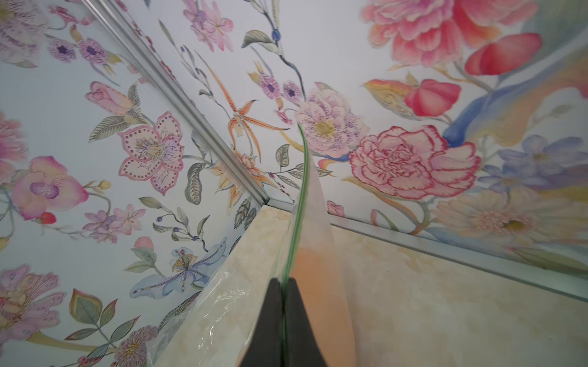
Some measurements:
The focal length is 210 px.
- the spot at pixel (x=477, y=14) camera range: 0.150 m.
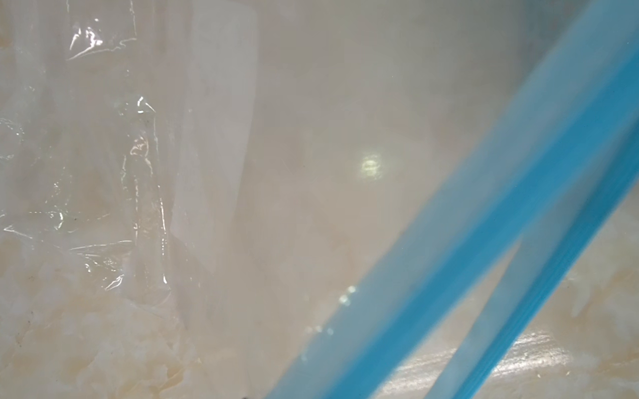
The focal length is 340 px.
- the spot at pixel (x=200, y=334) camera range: 0.231 m.
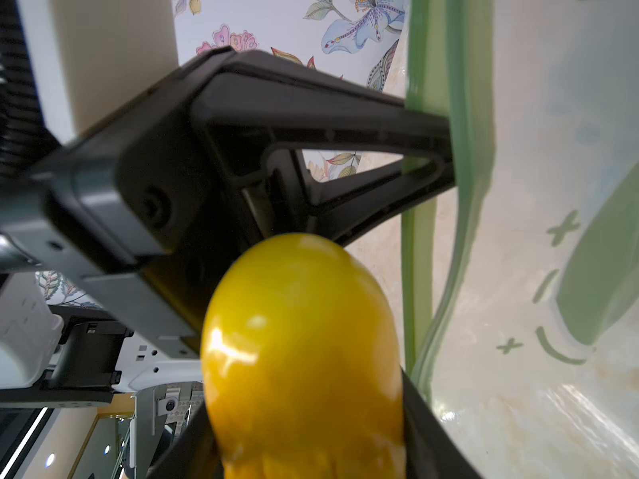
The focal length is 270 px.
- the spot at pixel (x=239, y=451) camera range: 0.063 m.
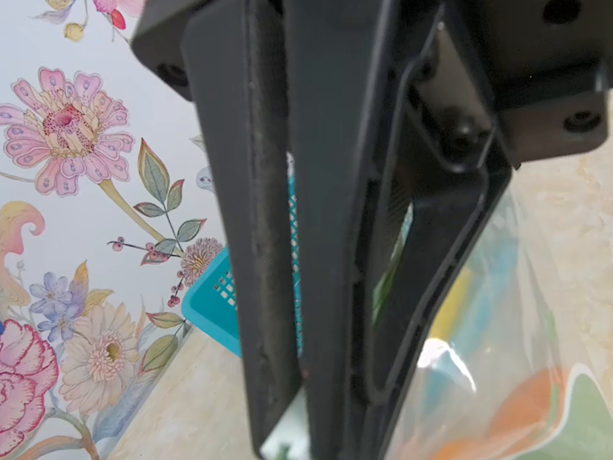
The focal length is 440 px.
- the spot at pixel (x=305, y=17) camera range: 0.074 m.
